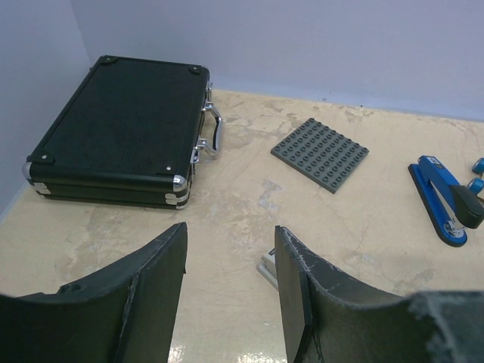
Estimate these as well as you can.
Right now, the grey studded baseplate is 0.39 meters from the gripper tips.
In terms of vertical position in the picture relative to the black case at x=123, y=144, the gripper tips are further down.
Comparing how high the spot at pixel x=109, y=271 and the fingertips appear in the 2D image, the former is lower.
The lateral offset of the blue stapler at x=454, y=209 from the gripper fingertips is 0.30 meters right.
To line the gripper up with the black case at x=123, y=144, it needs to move 0.16 meters left.
